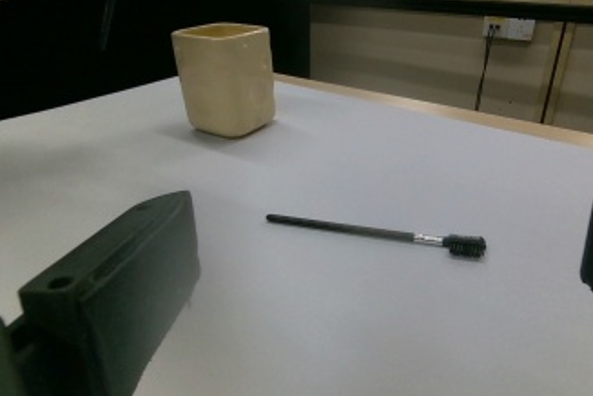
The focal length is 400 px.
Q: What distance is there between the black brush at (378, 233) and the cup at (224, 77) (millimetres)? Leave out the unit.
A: 236
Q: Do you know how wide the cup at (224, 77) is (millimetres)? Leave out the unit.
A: 100
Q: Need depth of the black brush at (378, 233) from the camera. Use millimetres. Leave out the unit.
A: 288
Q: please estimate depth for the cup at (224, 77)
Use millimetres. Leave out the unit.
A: 401
